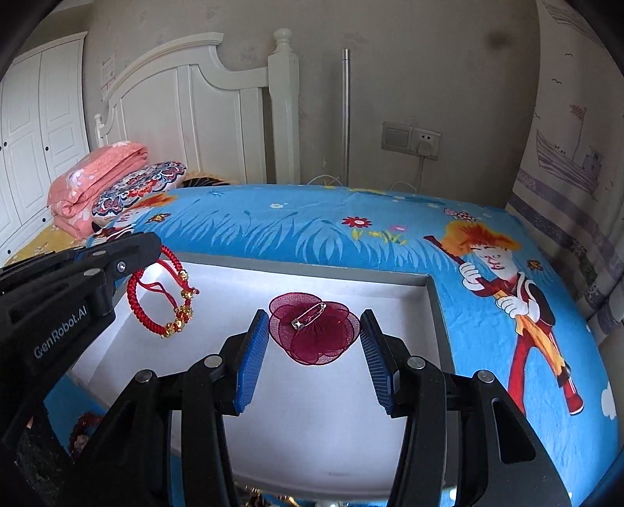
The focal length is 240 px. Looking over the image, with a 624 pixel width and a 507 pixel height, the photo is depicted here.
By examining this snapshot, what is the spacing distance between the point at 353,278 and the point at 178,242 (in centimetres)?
24.3

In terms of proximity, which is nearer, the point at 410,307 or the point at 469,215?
the point at 410,307

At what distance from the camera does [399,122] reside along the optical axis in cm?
58.4

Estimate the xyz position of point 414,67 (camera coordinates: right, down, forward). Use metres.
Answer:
(0.279, -0.528, 0.466)

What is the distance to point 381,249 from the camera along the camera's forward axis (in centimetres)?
27.8

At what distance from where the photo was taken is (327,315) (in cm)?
11.7

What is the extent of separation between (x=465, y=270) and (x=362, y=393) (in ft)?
0.636

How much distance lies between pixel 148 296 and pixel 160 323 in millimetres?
43

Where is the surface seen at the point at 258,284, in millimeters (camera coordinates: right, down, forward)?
(-51, 25, 218)

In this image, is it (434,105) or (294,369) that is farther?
(434,105)

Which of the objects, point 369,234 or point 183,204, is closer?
point 369,234

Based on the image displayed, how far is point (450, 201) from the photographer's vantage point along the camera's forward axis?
0.403 m

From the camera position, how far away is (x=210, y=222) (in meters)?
0.333

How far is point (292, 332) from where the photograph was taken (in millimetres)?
113

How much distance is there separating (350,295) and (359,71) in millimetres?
660

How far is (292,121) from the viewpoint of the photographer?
2.114ft

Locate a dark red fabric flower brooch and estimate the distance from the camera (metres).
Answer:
[314, 332], 0.112 metres

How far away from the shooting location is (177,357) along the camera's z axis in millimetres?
162
